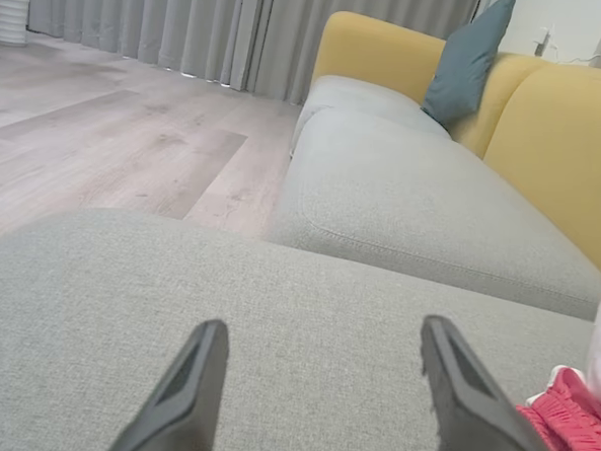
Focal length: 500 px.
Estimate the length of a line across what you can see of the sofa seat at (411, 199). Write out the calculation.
Real span ≈ 53.3 cm
Edge pixels: (289, 170), (566, 238)
Apparent span = √((566 − 289)² + (238 − 170)²) = 285 px
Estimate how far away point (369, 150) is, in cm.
106.8
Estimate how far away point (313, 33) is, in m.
3.498
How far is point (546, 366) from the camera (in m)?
0.405
